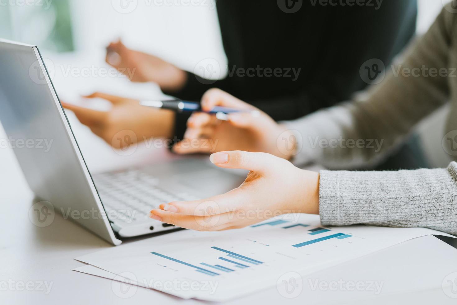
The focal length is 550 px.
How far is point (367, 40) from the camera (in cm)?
78.1
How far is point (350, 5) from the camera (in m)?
0.797
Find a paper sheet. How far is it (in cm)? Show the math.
Location: (240, 255)
Edges: (78, 269), (443, 233)
Size in the image = √((443 - 78)² + (269 - 233)²) = 367 px
Real size ≈ 27.8 cm
Distance from the camera = focal length · real size / size in the image = 550 · 27.8 / 367 = 41.7 cm
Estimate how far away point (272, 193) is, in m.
0.449
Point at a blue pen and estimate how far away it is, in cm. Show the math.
Location: (191, 107)
Edges: (140, 102), (255, 111)
Size in the image = √((255 - 140)² + (111 - 102)²) = 115 px
Real size ≈ 12.2 cm
Distance from the camera = focal length · real size / size in the image = 550 · 12.2 / 115 = 58.3 cm
